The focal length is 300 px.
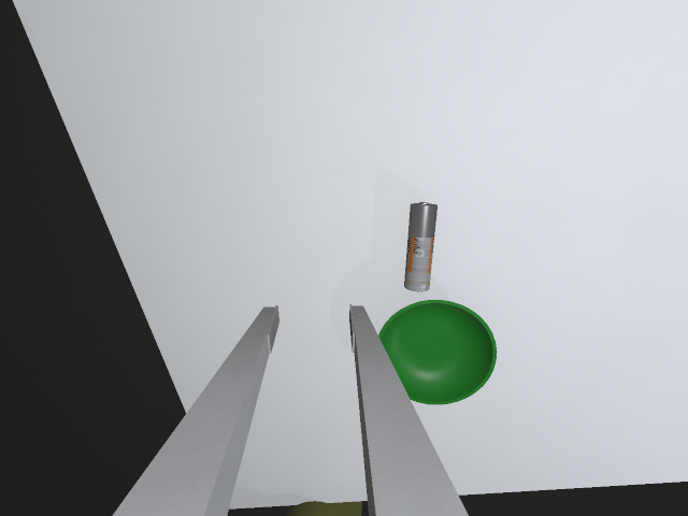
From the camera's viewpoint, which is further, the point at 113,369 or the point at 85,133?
the point at 113,369

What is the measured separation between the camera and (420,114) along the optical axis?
23.2 cm

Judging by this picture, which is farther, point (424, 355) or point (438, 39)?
point (424, 355)

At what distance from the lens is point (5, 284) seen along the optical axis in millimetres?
1346

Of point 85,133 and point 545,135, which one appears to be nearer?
point 545,135

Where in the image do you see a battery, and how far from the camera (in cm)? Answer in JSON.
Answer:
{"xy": [420, 246], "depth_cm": 23.5}

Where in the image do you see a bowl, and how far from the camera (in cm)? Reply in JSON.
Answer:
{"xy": [440, 350], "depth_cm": 27.3}

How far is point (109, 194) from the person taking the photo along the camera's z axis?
0.927ft

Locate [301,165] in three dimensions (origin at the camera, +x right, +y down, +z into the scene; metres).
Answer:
(-0.036, -0.078, 0.253)

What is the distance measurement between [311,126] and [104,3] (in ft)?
0.634

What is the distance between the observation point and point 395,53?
22.4 cm

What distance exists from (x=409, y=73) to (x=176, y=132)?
0.654 ft

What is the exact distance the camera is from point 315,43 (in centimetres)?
22.9

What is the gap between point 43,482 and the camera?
1.646 m

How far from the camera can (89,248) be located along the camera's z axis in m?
1.243

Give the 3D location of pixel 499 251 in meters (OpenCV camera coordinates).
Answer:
(0.129, -0.006, 0.249)

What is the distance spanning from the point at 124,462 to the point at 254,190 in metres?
1.972

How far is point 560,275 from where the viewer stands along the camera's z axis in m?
0.247

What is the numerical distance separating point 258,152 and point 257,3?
107 mm
